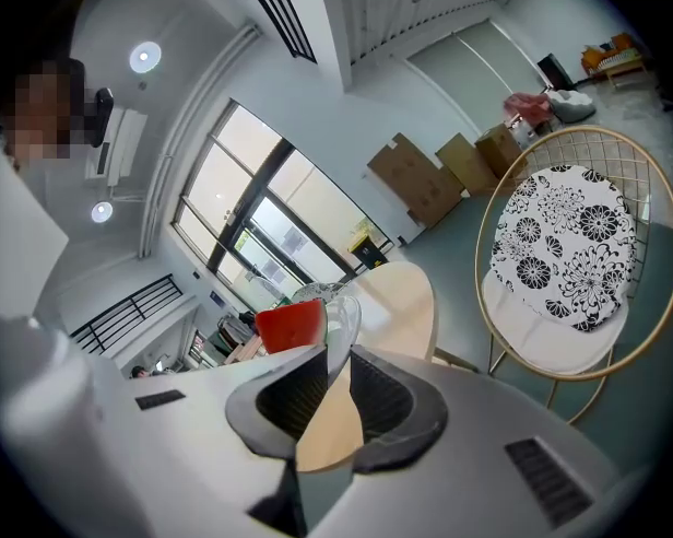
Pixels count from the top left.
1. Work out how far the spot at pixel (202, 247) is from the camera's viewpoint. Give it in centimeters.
Approx. 342.4 cm.
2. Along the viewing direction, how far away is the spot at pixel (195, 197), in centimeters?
Approx. 297.9 cm.
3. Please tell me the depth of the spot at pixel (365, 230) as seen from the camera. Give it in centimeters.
Approx. 279.2 cm.
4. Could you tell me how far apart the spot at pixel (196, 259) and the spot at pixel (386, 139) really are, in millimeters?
Approx. 4670 mm.
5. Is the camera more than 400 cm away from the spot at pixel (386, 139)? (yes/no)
No.
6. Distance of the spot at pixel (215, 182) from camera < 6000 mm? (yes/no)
Yes.
